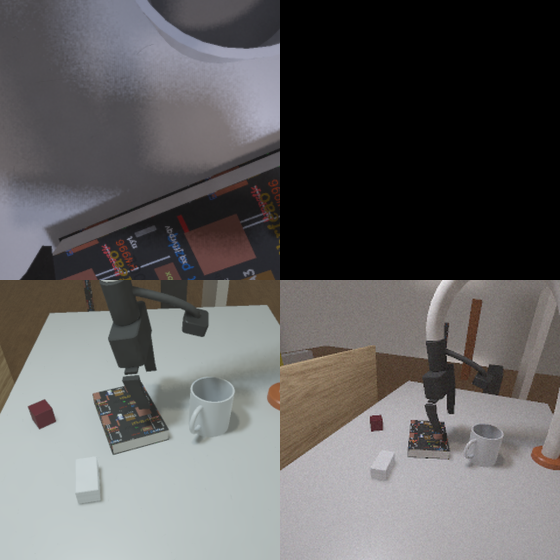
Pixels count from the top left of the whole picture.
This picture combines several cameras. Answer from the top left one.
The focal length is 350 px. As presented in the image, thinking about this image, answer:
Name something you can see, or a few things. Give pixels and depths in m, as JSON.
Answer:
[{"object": "book", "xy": [220, 276], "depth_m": 0.191}]

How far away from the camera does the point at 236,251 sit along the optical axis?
0.187 metres

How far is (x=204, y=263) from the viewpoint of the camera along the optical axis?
0.190 m

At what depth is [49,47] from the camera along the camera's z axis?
207 mm

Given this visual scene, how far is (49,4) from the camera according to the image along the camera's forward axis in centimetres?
20.2

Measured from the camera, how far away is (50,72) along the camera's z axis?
0.210 meters

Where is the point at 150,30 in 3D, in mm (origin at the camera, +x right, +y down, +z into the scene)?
(6, -60, 198)

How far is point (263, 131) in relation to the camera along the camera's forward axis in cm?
20.1

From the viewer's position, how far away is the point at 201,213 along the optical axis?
0.185 meters

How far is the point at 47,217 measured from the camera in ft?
0.749
